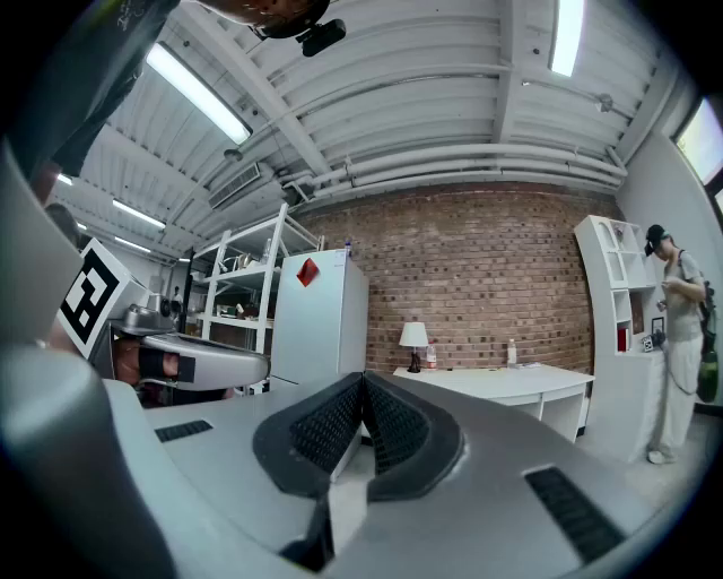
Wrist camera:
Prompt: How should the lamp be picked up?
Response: Gently, by its base

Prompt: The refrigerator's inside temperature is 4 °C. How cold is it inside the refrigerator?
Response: 4 °C

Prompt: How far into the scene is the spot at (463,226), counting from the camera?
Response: approximately 136.2 cm

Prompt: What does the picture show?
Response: A fisheye view past a gripper of a room with a brick wall, a white desk with a lamp, a white fridge, shelves and a person standing on the right.

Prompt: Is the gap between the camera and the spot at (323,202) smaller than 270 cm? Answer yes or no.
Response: yes

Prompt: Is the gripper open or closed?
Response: The gripper is closed, with its fingertips together.

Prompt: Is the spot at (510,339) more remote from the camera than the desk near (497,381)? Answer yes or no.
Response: yes

